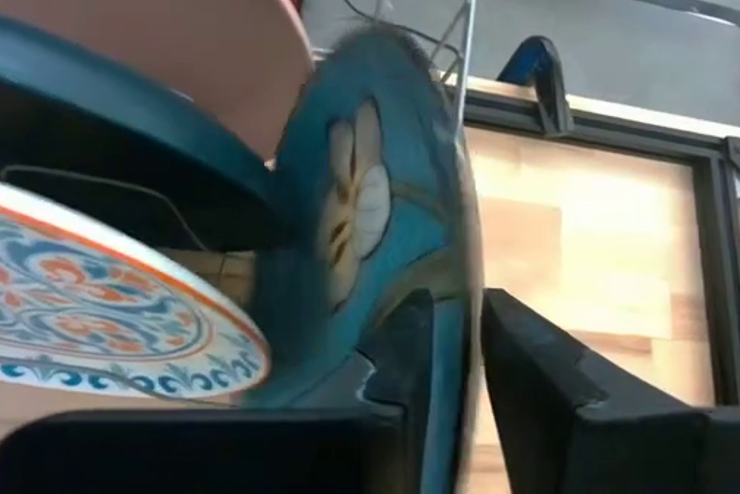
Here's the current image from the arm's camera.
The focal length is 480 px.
The horizontal offset in the image from the tool tip to the dark teal plate seen at <62, 112> is 0.10 m left.
